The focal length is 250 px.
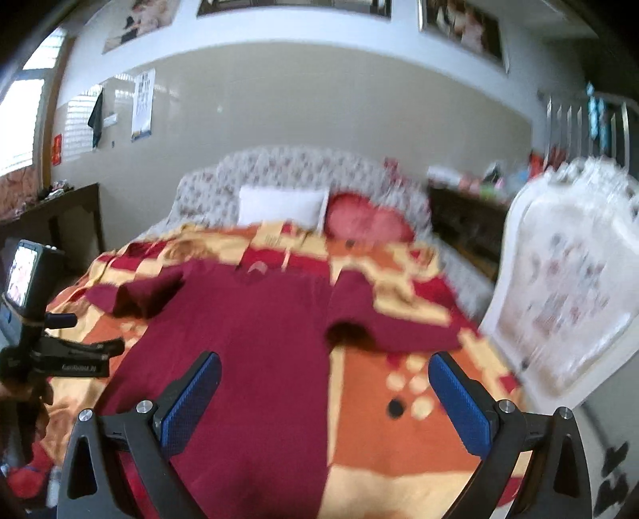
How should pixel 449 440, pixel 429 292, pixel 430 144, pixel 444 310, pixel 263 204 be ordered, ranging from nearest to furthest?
pixel 449 440 → pixel 444 310 → pixel 429 292 → pixel 263 204 → pixel 430 144

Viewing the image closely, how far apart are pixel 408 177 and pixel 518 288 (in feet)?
3.92

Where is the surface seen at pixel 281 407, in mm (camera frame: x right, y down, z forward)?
(-49, 168, 300)

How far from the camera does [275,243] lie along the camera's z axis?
2.465ft

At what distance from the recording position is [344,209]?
43.06 inches

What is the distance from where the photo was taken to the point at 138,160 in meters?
1.20

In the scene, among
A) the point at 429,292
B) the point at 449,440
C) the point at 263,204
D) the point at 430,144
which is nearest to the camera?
the point at 449,440

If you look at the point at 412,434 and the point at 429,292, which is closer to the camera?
the point at 412,434

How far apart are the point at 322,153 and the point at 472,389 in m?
1.22

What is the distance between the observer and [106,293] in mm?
421

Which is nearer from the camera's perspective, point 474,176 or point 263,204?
point 263,204

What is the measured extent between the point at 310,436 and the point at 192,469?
15.6 cm

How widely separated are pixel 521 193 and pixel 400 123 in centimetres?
111.8

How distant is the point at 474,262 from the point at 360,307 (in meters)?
0.96

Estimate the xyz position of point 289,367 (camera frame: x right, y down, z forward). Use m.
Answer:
(-0.044, 0.130, 0.359)

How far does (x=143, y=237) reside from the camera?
0.89 metres

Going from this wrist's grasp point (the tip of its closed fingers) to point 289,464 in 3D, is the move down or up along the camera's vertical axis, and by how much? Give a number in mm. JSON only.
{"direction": "down", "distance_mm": 175}

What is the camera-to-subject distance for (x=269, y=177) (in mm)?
1084

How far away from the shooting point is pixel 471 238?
3.439 feet

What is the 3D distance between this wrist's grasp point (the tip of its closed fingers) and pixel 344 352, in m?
0.31

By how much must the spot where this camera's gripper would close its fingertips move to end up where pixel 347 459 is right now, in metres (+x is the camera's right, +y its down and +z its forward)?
(0.034, 0.181, 0.116)

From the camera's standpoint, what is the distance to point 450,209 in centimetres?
120.5

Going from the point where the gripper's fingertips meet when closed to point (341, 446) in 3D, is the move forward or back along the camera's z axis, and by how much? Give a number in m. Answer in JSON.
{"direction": "forward", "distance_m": 0.135}

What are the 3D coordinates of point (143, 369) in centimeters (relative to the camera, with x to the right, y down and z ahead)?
(-28.3, 14.2, 30.7)

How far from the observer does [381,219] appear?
1.05 meters

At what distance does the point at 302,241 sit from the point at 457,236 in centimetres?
88.6
